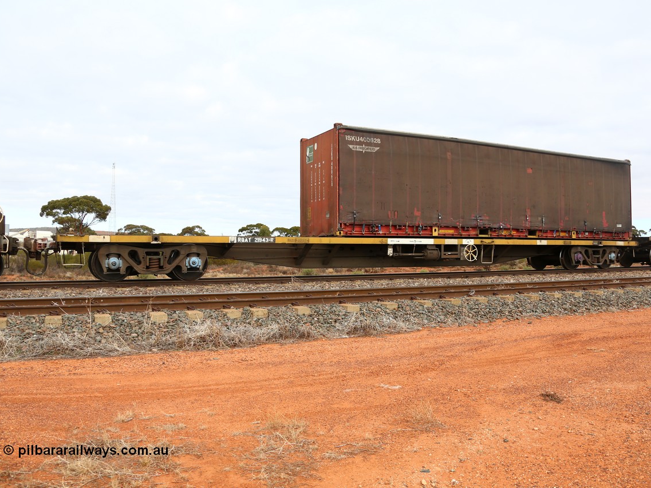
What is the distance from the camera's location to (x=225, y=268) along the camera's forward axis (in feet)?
69.3

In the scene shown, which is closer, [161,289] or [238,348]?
[238,348]

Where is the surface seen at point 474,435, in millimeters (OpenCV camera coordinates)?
(1078, 1378, 3519)

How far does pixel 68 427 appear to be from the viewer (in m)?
3.62

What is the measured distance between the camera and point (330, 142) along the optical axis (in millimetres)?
12916

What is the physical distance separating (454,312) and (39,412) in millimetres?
6243

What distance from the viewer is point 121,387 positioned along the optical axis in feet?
15.3

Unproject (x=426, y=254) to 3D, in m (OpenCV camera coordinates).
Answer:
(2.86, 0.29, 13.81)

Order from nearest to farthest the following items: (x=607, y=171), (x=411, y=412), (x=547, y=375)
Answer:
(x=411, y=412)
(x=547, y=375)
(x=607, y=171)

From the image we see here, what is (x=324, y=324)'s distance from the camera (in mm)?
7261

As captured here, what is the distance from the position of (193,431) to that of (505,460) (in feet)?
7.09

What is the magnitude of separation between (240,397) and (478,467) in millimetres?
2169

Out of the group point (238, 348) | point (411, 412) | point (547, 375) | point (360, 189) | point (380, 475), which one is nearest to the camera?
point (380, 475)

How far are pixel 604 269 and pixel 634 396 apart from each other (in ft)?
47.3

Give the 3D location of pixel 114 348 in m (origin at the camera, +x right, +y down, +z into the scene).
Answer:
(-2.50, 1.24, 5.92)

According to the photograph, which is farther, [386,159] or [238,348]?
[386,159]

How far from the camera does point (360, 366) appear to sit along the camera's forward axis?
213 inches

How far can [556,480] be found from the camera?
2868mm

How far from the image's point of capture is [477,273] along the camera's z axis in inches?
563

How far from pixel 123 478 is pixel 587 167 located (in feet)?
59.8

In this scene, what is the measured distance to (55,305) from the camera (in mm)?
6927

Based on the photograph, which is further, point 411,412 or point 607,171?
point 607,171

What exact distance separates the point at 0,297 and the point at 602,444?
955 cm
